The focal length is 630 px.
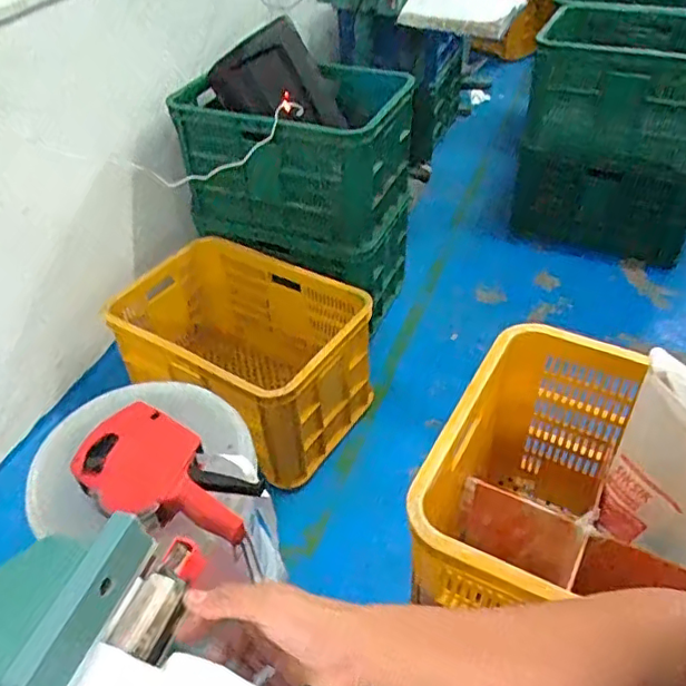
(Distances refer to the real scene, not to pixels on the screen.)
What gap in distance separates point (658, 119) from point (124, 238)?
1.390 metres

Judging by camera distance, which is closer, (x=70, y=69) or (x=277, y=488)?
(x=277, y=488)

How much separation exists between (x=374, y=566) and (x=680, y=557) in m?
0.691

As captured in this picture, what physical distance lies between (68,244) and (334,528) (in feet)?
2.690

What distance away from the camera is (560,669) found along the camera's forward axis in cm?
37.3

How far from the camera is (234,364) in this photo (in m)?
1.632

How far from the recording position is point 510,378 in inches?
35.94

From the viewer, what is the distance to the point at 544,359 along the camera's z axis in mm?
855

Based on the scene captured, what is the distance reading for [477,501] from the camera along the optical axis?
2.714 feet

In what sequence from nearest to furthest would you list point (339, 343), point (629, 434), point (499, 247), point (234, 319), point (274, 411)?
point (629, 434) < point (274, 411) < point (339, 343) < point (234, 319) < point (499, 247)

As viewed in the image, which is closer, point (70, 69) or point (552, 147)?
point (70, 69)

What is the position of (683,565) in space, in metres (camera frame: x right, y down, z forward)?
(0.403, 0.263, 0.750)

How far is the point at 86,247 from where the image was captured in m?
1.351

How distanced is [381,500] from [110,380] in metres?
0.668

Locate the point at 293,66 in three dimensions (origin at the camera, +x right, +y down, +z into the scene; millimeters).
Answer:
(-106, -590, 1349)

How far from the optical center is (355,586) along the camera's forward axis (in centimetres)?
128.2

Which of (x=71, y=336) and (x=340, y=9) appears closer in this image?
(x=71, y=336)

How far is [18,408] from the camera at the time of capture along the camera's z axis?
1285 mm

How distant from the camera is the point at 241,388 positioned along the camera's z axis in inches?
47.10

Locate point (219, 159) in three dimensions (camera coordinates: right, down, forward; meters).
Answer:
(-0.284, -0.423, 1.460)

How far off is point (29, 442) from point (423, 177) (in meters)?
1.574

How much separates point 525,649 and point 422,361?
1.313 metres

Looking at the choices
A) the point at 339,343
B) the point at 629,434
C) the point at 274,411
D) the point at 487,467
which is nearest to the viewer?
the point at 629,434
